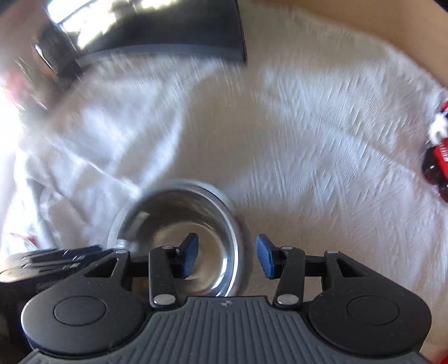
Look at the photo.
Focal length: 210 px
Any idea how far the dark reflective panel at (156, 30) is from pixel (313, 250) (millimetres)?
432 mm
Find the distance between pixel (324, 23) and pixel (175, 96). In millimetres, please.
281 mm
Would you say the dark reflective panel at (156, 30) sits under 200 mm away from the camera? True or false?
false
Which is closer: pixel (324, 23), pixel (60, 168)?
pixel (324, 23)
